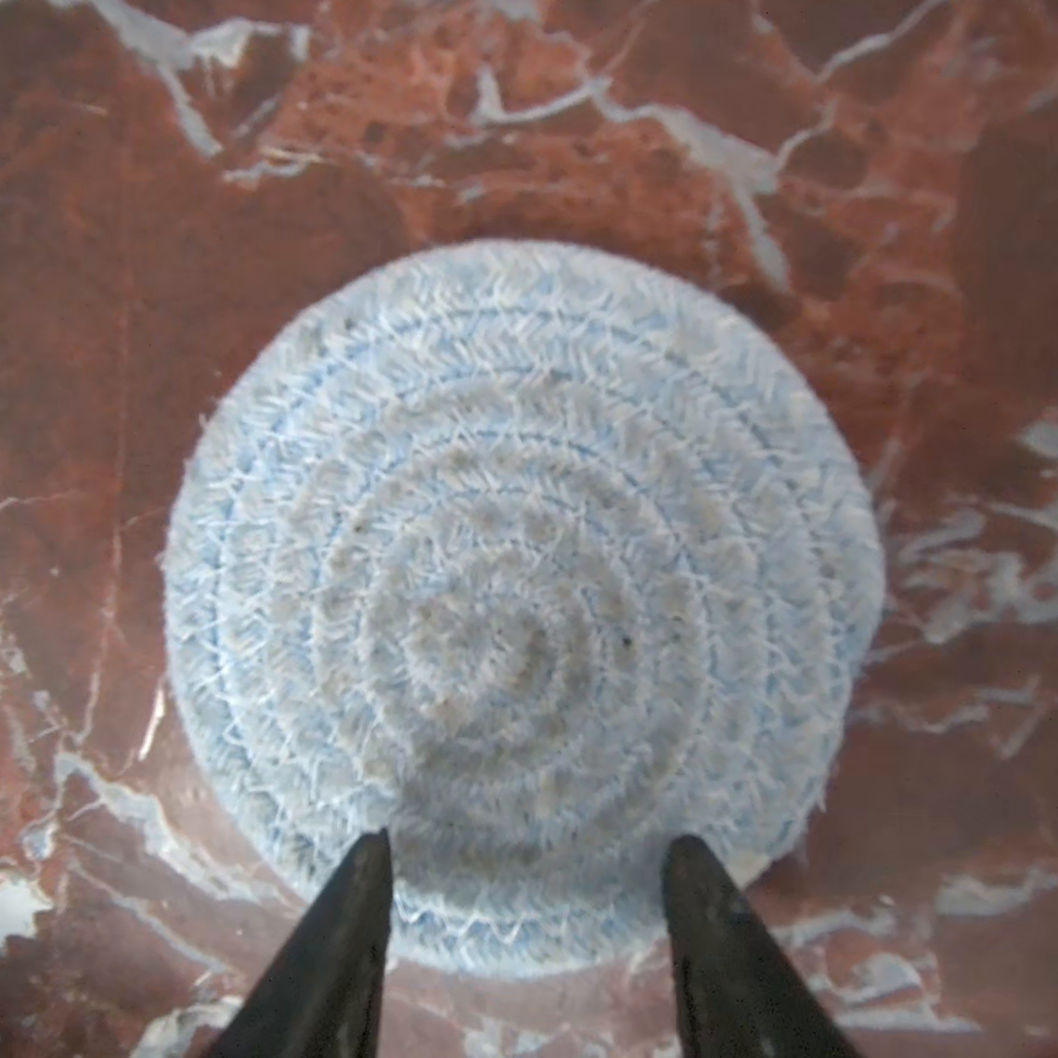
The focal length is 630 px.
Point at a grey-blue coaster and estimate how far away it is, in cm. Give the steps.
Location: (520, 581)
Edges: (402, 958), (622, 258)
Span in pixels = sqrt((622 - 402)**2 + (958 - 258)**2) = 734 px
Physical span ~ 10.8 cm
Depth = focal length * physical span / span in pixels = 630 * 10.8 / 734 = 9.3 cm
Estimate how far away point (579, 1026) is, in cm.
10.7
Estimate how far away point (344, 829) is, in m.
0.103
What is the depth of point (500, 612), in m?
0.094
